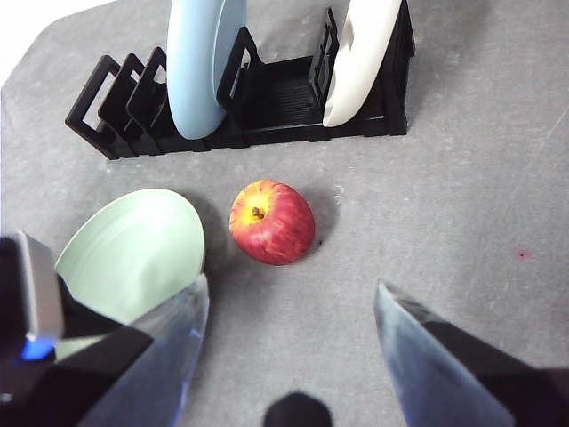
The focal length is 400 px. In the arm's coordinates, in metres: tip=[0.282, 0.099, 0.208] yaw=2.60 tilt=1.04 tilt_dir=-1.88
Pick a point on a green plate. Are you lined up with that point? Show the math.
Green plate: at (134, 245)
Going straight down, the gripper lands at: (386, 403)
Error right in the picture: about -0.259 m
Error up in the picture: about 0.176 m
Picture right, in the arm's axes = (cos(yaw), sin(yaw)) = (cos(2.60), sin(2.60)) = (-0.857, 0.516)
Picture up, in the arm's axes = (-sin(yaw), cos(yaw)) = (-0.516, -0.857)
Move = error right * picture right + error up * picture up = -0.259 * (-0.857, 0.516) + 0.176 * (-0.516, -0.857) = (0.131, -0.284) m
New position = tip + move = (0.282, 0.099) + (0.131, -0.284) = (0.413, -0.185) m
Distance to move = sqrt(0.131^2 + (-0.284)^2) = 0.313 m
Lined up (within 0.02 m)? 0.313 >= 0.02, so no
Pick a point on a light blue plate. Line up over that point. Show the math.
Light blue plate: at (205, 62)
Going straight down, the gripper lands at: (386, 403)
Error right in the picture: about -0.103 m
Error up in the picture: about 0.255 m
Picture right, in the arm's axes = (cos(yaw), sin(yaw)) = (cos(2.60), sin(2.60)) = (-0.857, 0.516)
Picture up, in the arm's axes = (-sin(yaw), cos(yaw)) = (-0.516, -0.857)
Move = error right * picture right + error up * picture up = -0.103 * (-0.857, 0.516) + 0.255 * (-0.516, -0.857) = (-0.043, -0.272) m
New position = tip + move = (0.282, 0.099) + (-0.043, -0.272) = (0.239, -0.173) m
Distance to move = sqrt((-0.043)^2 + (-0.272)^2) = 0.275 m
Already lined up (within 0.02 m)? 0.275 >= 0.02, so no
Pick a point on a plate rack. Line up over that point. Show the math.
Plate rack: at (276, 99)
Going straight down, the gripper lands at: (386, 403)
Error right in the picture: about -0.082 m
Error up in the picture: about 0.326 m
Picture right, in the arm's axes = (cos(yaw), sin(yaw)) = (cos(2.60), sin(2.60)) = (-0.857, 0.516)
Picture up, in the arm's axes = (-sin(yaw), cos(yaw)) = (-0.516, -0.857)
Move = error right * picture right + error up * picture up = -0.082 * (-0.857, 0.516) + 0.326 * (-0.516, -0.857) = (-0.098, -0.322) m
New position = tip + move = (0.282, 0.099) + (-0.098, -0.322) = (0.184, -0.223) m
Distance to move = sqrt((-0.098)^2 + (-0.322)^2) = 0.337 m
Already lined up (within 0.02 m)? 0.337 >= 0.02, so no
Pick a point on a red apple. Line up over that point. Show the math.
Red apple: at (271, 223)
Going straight down, the gripper lands at: (386, 403)
Error right in the picture: about -0.064 m
Error up in the picture: about 0.122 m
Picture right, in the arm's axes = (cos(yaw), sin(yaw)) = (cos(2.60), sin(2.60)) = (-0.857, 0.516)
Picture up, in the arm's axes = (-sin(yaw), cos(yaw)) = (-0.516, -0.857)
Move = error right * picture right + error up * picture up = -0.064 * (-0.857, 0.516) + 0.122 * (-0.516, -0.857) = (-0.008, -0.138) m
New position = tip + move = (0.282, 0.099) + (-0.008, -0.138) = (0.274, -0.039) m
Distance to move = sqrt((-0.008)^2 + (-0.138)^2) = 0.138 m
Already lined up (within 0.02 m)? 0.138 >= 0.02, so no
